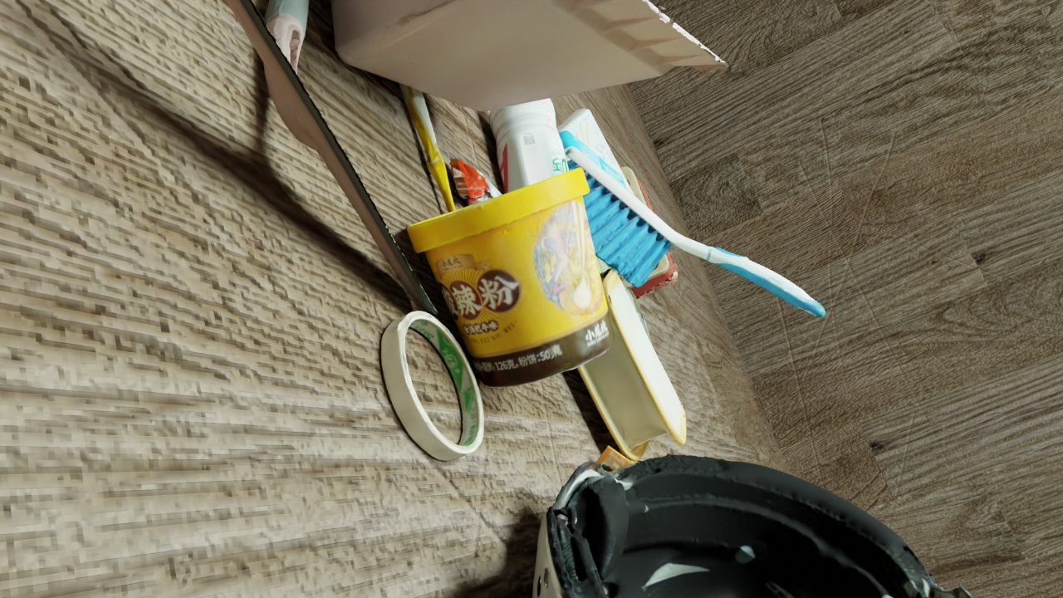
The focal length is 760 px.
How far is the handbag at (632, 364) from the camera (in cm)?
74.2
